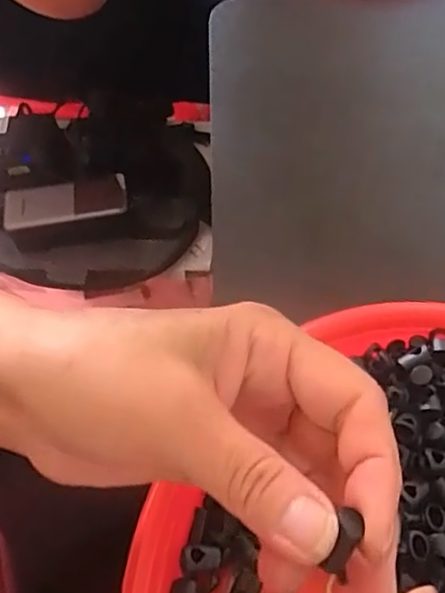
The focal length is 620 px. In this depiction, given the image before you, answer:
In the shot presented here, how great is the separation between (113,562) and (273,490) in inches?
15.31

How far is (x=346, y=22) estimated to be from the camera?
0.444 meters

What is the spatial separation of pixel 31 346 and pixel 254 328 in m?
0.070

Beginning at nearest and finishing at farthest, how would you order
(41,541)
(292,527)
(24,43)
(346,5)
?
(292,527) → (346,5) → (41,541) → (24,43)

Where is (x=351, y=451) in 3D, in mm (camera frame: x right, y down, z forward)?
(37, 43, 179)

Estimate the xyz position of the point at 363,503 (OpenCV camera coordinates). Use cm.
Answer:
(3.8, 5.4, 17.0)

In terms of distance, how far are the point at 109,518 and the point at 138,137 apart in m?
0.436

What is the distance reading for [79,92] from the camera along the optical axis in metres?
0.752

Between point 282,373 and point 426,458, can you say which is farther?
point 426,458

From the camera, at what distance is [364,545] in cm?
16.7

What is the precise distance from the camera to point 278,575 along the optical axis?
25.8cm

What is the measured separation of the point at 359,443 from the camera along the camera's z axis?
0.178 m

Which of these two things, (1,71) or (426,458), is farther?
(1,71)

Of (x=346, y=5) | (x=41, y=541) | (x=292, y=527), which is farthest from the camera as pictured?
(x=41, y=541)

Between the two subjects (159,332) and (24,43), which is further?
(24,43)

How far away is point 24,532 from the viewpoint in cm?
52.2

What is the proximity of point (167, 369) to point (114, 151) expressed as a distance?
23.98 inches

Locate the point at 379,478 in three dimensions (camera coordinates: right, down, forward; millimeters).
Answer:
(43, 48, 171)

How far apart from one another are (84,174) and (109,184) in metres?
0.038

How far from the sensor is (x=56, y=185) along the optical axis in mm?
690

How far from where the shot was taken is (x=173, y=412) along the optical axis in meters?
0.181

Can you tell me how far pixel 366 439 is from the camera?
17.9 centimetres

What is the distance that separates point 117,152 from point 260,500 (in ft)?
2.091
